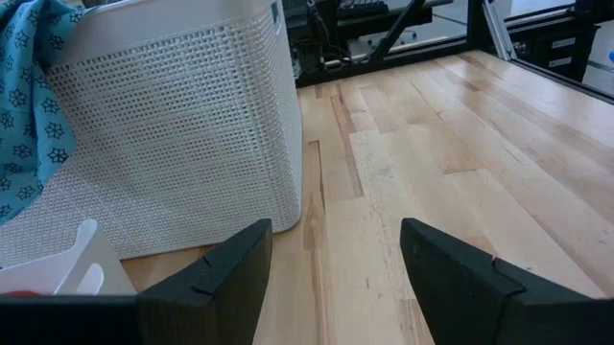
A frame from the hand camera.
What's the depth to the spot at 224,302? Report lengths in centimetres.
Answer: 6.4 centimetres
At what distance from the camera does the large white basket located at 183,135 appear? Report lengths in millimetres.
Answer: 258 millimetres
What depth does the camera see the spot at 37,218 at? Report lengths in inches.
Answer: 11.9 inches
